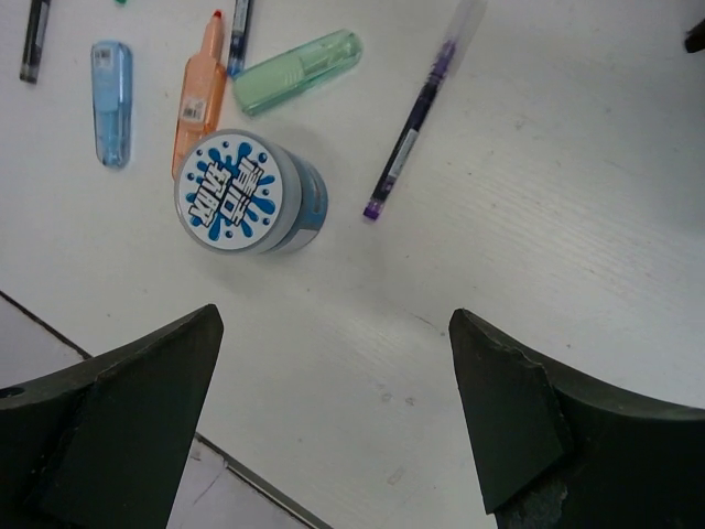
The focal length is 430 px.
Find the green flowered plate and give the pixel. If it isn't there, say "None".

None

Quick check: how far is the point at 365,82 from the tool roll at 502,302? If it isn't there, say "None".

None

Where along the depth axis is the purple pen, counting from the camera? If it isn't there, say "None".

about 0.26 m

